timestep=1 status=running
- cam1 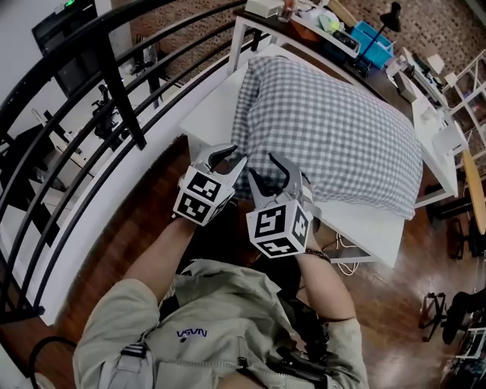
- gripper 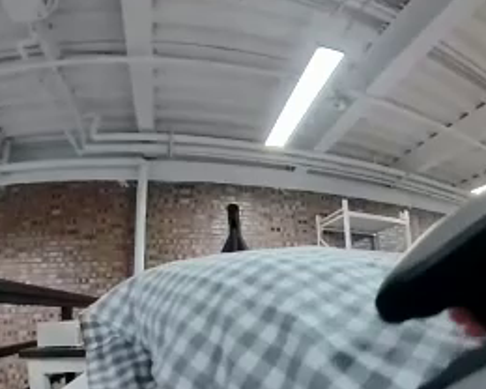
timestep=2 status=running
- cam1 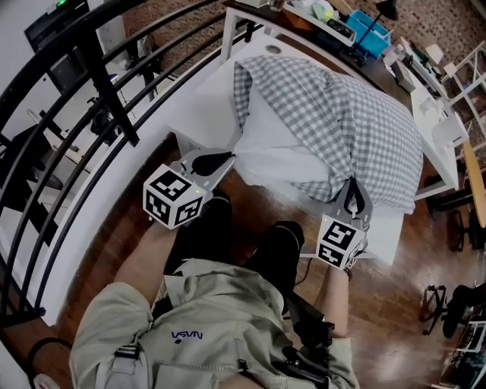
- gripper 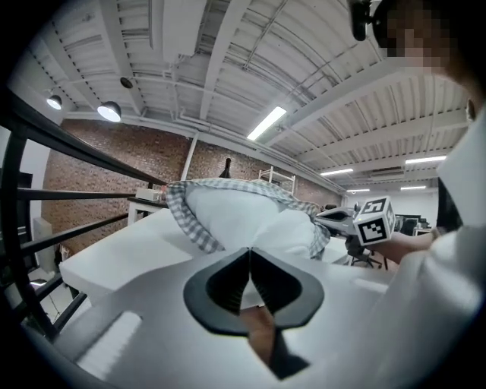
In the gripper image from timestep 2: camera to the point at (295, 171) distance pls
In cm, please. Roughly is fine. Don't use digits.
Four hundred twenty-three centimetres

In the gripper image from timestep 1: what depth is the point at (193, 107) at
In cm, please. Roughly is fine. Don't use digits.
Three hundred sixteen centimetres

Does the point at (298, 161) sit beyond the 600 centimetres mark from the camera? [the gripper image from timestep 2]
No

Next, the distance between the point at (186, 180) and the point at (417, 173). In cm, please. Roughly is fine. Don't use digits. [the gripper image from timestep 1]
Three hundred ten centimetres

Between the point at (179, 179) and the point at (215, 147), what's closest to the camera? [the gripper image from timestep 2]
The point at (179, 179)

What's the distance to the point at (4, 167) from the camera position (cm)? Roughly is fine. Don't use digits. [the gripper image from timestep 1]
Two hundred eighty-nine centimetres

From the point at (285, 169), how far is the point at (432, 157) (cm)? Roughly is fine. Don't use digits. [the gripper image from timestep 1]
One hundred ninety-two centimetres

